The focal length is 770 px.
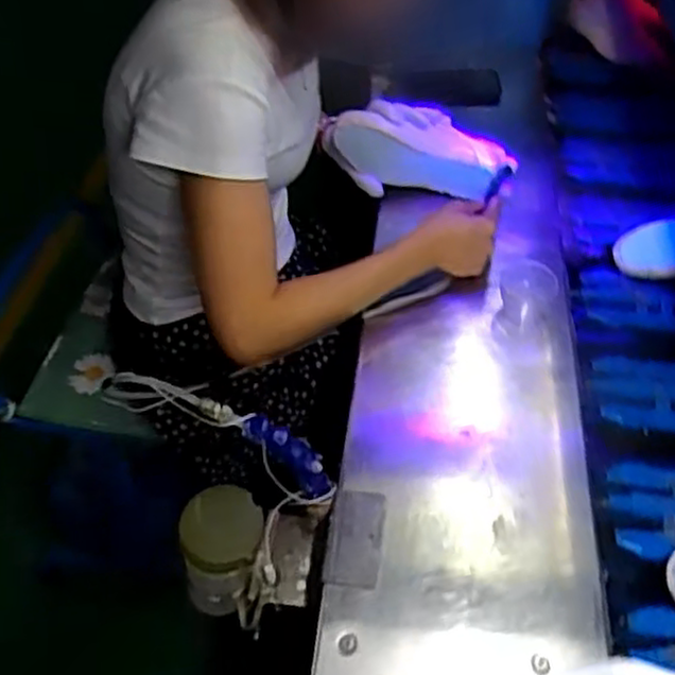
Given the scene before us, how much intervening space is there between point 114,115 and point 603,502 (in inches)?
23.90

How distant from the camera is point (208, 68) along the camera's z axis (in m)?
0.677

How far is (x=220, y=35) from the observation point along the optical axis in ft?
2.291

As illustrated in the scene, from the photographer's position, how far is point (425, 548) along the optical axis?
68.4cm

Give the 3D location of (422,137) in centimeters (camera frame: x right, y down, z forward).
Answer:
(10.7, -25.2, 93.5)

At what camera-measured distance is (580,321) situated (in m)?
0.898

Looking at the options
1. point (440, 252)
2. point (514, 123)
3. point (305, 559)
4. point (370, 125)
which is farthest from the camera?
point (514, 123)

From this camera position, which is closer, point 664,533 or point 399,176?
point 664,533

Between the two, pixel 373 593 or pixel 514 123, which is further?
pixel 514 123

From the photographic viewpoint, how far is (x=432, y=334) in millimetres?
869

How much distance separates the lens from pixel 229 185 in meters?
0.707

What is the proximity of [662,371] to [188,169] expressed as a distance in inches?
21.87

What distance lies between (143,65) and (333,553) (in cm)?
47.8

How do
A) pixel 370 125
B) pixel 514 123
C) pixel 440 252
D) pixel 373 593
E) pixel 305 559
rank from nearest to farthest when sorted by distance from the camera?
pixel 373 593, pixel 305 559, pixel 440 252, pixel 370 125, pixel 514 123

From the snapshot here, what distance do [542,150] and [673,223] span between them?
0.452 m

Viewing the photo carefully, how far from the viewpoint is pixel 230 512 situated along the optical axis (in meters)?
0.713

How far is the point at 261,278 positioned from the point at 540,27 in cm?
79.9

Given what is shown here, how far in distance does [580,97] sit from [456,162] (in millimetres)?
452

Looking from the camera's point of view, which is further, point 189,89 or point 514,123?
point 514,123

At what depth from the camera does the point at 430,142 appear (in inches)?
36.77

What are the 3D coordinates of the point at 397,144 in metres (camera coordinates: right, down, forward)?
(0.075, -0.243, 0.938)

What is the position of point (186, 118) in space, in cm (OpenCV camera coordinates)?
(-13.6, -20.0, 68.5)

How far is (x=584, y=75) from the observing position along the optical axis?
129.0 centimetres
